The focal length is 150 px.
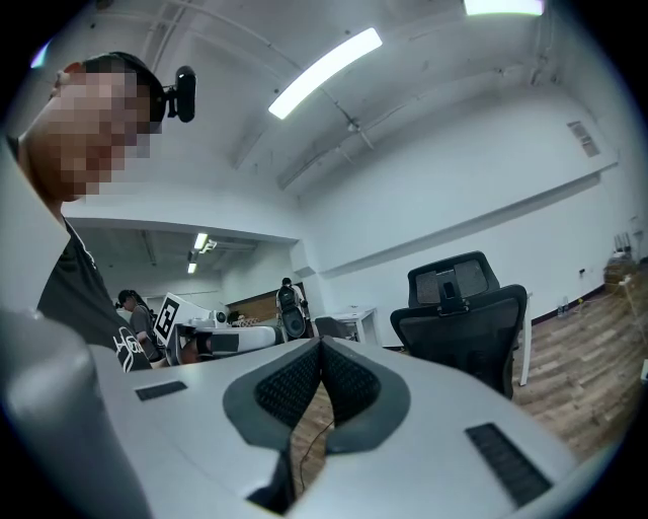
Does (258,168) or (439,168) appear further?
(258,168)

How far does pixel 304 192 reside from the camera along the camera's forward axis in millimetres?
2776

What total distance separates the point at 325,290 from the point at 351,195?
5.223ft

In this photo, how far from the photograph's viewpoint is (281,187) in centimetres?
253.0

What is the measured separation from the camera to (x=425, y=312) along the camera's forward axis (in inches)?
17.89

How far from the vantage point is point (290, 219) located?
2526 mm

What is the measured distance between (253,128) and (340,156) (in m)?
1.33

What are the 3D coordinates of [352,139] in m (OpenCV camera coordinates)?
(0.415, -1.709, 1.803)

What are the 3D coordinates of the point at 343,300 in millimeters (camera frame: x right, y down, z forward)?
(331, 652, 2426)

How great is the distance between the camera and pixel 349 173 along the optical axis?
2170 millimetres

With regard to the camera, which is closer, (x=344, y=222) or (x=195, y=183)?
(x=195, y=183)

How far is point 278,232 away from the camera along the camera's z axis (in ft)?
7.46

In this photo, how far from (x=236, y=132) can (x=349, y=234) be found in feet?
7.14

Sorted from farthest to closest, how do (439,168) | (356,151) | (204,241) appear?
(204,241) > (356,151) > (439,168)

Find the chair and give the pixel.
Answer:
(465,310)

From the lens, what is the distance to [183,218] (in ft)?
4.14

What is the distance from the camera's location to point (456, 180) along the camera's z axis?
130.7 cm

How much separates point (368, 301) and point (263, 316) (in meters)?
2.98
